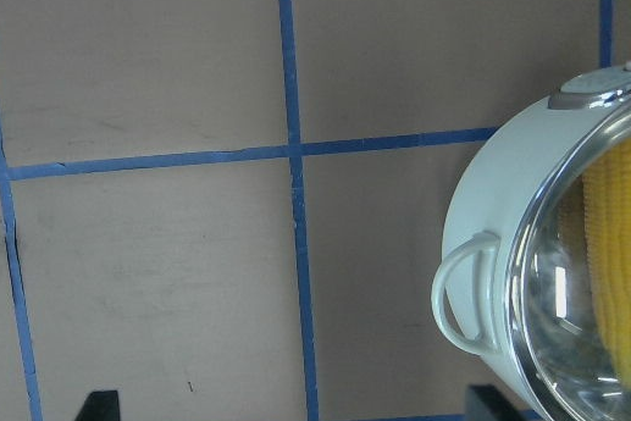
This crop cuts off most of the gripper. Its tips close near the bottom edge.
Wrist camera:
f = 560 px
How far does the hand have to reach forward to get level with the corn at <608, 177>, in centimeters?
20.0 cm.
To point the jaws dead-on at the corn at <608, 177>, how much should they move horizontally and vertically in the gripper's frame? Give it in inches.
8.6 in right, 2.0 in up.
